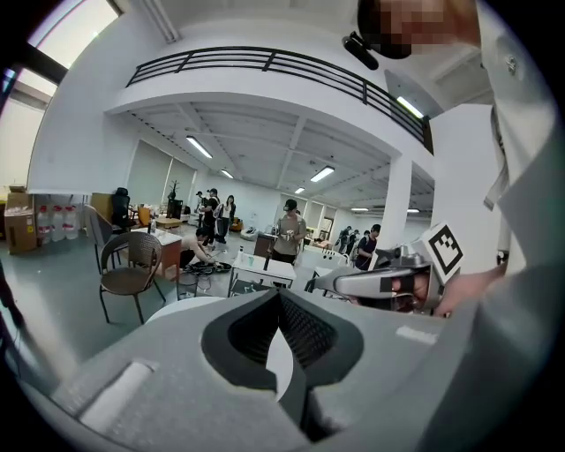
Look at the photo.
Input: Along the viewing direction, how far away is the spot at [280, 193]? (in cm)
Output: Approx. 521.2cm.
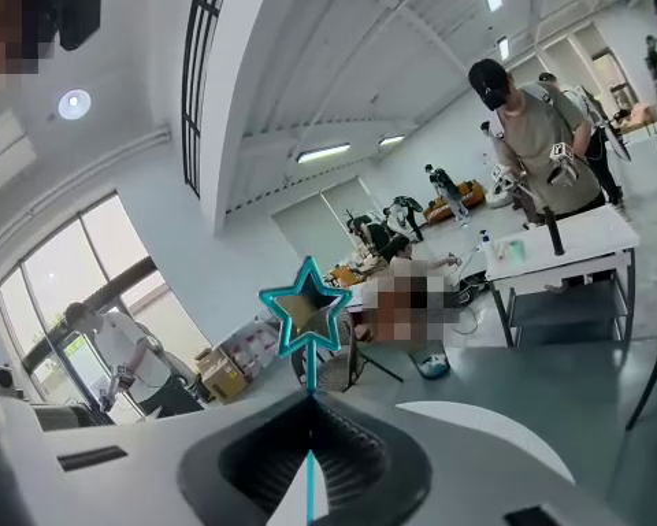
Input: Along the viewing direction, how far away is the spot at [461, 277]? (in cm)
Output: Approx. 253.2cm.
